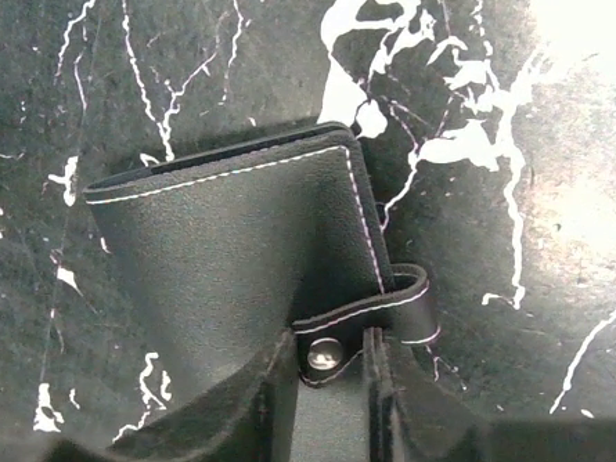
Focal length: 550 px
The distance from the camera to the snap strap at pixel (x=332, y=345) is 144 millimetres.
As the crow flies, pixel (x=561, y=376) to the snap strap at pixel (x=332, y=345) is 69 millimetres.
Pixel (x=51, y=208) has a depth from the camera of 174 millimetres.
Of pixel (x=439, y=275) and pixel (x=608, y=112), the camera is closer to pixel (x=608, y=112).
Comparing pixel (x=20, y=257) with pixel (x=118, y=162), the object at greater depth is pixel (x=20, y=257).
